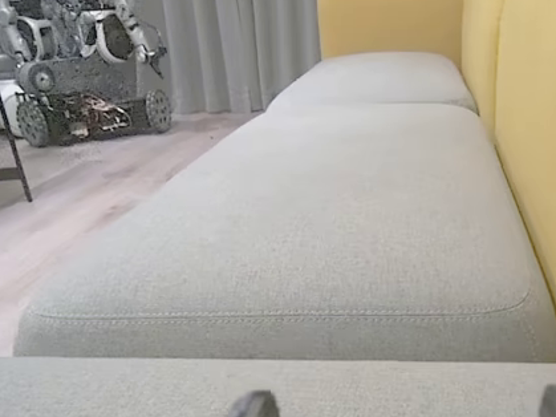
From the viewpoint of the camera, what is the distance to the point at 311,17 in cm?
383.7

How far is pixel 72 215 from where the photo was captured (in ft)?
7.481

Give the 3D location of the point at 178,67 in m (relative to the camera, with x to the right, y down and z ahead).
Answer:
(-0.527, -0.756, 4.042)

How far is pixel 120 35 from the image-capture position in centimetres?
359.7

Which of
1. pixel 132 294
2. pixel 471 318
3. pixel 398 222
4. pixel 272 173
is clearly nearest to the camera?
pixel 471 318

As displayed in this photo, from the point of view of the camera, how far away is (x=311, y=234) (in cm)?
74.3

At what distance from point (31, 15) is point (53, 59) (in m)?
0.367

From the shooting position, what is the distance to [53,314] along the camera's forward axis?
693 millimetres

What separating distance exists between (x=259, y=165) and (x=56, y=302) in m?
0.433

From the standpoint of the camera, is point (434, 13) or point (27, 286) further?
point (434, 13)

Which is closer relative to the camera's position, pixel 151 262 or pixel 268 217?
pixel 151 262

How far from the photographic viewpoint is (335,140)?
1.190 m

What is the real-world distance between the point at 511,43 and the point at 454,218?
60.4 cm

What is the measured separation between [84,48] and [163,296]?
317.9 cm

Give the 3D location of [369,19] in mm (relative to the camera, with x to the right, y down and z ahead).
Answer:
(391, -771, 2913)

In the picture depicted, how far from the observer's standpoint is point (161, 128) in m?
3.571

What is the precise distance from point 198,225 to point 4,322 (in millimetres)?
904

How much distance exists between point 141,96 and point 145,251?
2.929 meters

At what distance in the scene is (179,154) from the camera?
3064mm

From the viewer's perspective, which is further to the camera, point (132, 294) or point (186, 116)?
point (186, 116)

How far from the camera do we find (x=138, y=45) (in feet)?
11.785

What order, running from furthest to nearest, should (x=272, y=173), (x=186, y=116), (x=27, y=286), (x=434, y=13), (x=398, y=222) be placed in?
(x=186, y=116) → (x=434, y=13) → (x=27, y=286) → (x=272, y=173) → (x=398, y=222)

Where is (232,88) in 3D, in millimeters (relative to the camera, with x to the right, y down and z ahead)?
(-233, -652, 4019)
